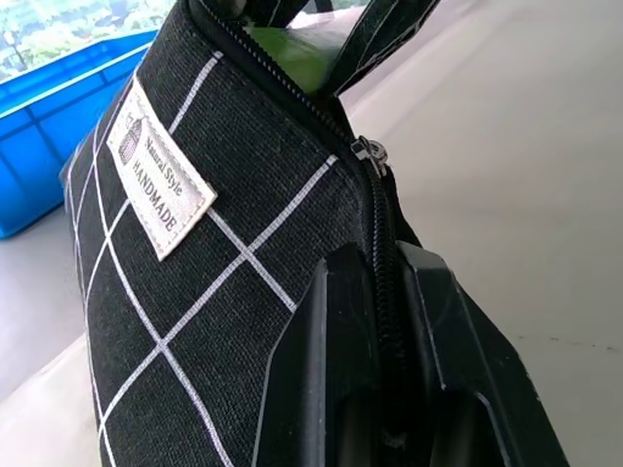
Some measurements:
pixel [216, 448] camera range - 0.116 m
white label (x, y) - [156, 187]
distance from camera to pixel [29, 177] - 0.402 m
